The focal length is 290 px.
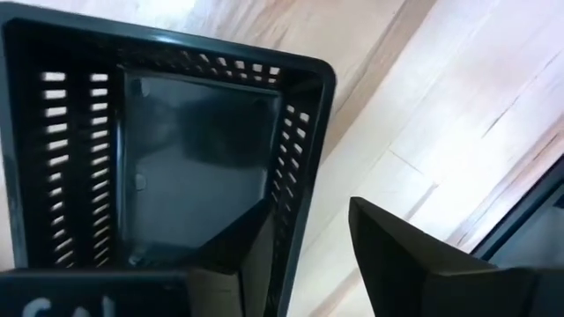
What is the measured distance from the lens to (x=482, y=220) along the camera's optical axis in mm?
189

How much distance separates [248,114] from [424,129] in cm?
10.4

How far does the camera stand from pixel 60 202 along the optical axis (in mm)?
123

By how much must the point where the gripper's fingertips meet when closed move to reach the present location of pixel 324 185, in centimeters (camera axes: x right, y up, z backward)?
(1.5, 0.4, -6.5)

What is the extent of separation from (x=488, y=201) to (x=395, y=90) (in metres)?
0.100

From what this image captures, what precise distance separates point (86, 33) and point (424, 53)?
0.156m

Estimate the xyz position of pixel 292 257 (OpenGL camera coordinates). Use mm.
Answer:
(3, -40, -118)

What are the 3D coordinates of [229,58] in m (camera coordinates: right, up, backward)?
(-0.019, 0.036, -0.099)

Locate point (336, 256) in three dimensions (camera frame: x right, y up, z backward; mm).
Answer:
(35, -64, -191)

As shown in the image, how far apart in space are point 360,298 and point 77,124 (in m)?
0.201

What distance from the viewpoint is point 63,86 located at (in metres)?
0.114

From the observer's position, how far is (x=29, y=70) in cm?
9.7

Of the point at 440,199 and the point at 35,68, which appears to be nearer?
the point at 35,68

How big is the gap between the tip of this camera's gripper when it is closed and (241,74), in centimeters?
6.7

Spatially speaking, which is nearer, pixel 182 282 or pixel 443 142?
pixel 182 282

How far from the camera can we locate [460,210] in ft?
0.609

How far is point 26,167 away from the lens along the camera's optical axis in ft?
0.337

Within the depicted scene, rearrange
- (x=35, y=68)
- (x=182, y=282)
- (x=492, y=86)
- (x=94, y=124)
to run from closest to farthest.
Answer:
(x=182, y=282)
(x=35, y=68)
(x=94, y=124)
(x=492, y=86)

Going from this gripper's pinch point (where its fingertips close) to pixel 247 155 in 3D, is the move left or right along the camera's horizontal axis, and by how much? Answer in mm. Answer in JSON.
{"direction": "left", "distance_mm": 32}

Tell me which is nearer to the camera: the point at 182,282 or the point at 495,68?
the point at 182,282

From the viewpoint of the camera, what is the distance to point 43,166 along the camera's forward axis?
110 mm

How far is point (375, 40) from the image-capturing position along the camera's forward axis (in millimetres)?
152

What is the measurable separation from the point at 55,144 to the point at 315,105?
11.0cm

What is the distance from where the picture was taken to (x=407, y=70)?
0.158 m

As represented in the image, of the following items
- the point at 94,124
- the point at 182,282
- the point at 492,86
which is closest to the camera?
the point at 182,282

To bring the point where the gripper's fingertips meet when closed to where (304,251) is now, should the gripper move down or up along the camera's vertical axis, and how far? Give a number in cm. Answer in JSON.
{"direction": "down", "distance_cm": 4.0}

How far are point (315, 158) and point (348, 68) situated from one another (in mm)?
74
